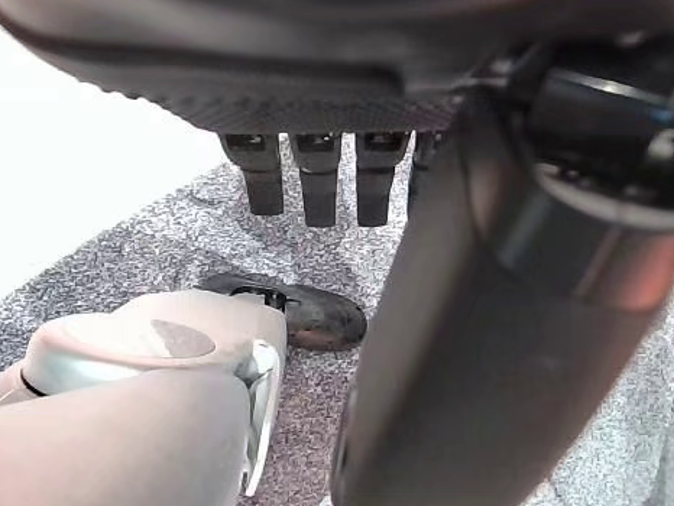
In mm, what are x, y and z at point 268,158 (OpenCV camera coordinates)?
(-22, -30, 140)

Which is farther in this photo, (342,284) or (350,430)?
(342,284)

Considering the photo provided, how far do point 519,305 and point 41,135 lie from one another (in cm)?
54.5

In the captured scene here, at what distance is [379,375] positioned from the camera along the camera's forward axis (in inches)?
3.00

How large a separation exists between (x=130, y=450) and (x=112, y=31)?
0.387 feet

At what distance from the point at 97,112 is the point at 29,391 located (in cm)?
37.8

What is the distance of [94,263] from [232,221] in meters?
0.150

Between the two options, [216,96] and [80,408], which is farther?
[80,408]

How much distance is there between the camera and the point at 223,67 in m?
0.058

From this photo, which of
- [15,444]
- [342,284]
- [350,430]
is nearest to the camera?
[350,430]

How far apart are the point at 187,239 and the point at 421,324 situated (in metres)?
0.452

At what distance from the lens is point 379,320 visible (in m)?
0.077

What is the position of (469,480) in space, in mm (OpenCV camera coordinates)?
(22, 38, 75)

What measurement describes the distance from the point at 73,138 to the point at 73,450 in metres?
0.446

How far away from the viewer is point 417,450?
0.243ft

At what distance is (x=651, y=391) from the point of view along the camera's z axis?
1.848 feet

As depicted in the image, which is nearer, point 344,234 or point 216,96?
point 216,96

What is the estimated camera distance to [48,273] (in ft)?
1.515

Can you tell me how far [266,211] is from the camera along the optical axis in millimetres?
178

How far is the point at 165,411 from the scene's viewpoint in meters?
0.162

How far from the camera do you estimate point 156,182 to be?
0.479m

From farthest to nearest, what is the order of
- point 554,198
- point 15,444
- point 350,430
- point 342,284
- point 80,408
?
point 342,284, point 80,408, point 15,444, point 350,430, point 554,198

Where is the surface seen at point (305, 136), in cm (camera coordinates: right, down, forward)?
(-1.0, -3.9, 14.8)
